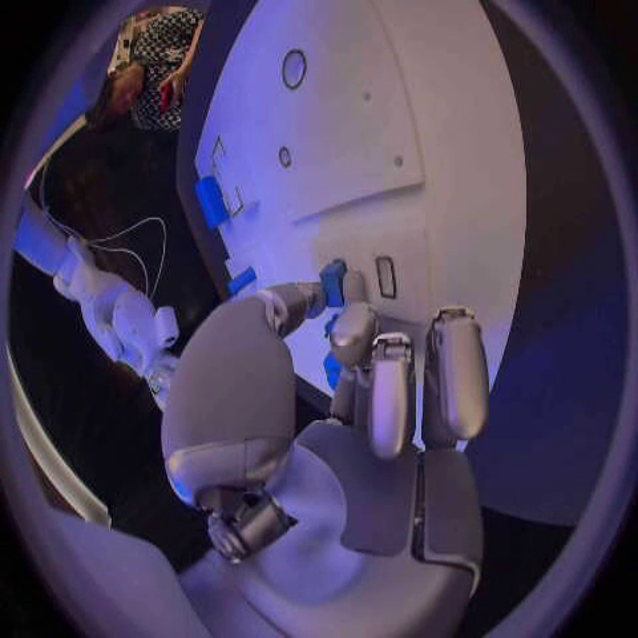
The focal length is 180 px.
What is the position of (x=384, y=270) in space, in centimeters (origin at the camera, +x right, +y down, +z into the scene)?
(3.9, -2.4, 10.6)

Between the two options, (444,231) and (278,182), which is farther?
(278,182)

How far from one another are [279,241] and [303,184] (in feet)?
0.216

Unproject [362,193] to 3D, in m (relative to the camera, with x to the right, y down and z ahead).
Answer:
(0.022, -0.056, 0.089)

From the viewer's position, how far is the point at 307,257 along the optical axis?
15.1cm

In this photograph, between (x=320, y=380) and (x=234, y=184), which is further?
(x=320, y=380)

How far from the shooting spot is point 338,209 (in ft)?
0.366

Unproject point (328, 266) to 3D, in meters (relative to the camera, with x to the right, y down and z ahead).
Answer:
(0.005, -0.030, 0.123)

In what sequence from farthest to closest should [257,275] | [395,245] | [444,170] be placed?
[257,275], [395,245], [444,170]

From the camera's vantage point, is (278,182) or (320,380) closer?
(278,182)

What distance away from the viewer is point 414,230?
84mm

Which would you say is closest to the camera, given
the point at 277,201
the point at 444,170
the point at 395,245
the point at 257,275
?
the point at 444,170

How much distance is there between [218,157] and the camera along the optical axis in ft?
0.473

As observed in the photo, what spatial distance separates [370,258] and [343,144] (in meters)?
0.057

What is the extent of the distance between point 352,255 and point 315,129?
2.74 inches

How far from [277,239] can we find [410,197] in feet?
0.421

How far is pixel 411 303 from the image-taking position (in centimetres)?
10.4

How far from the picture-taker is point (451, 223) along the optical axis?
0.235 feet

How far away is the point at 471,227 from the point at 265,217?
17.0 cm

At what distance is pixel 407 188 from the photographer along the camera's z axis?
7.8cm

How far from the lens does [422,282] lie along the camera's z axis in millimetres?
94

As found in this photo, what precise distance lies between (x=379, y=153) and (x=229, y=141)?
147mm

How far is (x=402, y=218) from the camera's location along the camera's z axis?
8.7 cm
